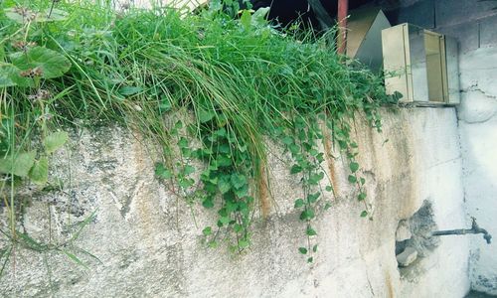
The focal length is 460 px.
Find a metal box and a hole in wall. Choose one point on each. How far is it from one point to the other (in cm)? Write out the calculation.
Metal box: pixel (420, 65), depth ~ 190.4 cm
Hole in wall: pixel (415, 240), depth ~ 191.7 cm
Offset across the image ~ 73.6 cm
Depth offset = 191.7 - 190.4 = 1.3 cm
Total distance = sqrt(offset across the image**2 + depth offset**2) = sqrt(73.6**2 + 1.3**2) = 73.6 cm
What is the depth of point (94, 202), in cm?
97.6
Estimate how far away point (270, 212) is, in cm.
124.8
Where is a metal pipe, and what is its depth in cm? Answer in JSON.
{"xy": [465, 231], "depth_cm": 186.8}
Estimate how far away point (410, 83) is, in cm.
174.0
